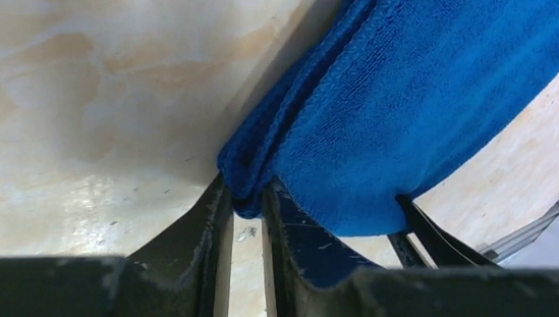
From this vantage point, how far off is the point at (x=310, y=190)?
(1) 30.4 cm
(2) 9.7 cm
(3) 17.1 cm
(3) 17.1 cm
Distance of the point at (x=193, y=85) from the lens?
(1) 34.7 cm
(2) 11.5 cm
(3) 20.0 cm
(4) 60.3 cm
(2) 11.5 cm
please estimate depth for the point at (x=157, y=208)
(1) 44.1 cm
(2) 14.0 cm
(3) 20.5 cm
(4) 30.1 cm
(2) 14.0 cm
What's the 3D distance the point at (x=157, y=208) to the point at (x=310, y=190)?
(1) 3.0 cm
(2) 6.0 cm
(2) 6.0 cm
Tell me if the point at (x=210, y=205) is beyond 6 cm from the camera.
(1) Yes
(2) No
(1) Yes
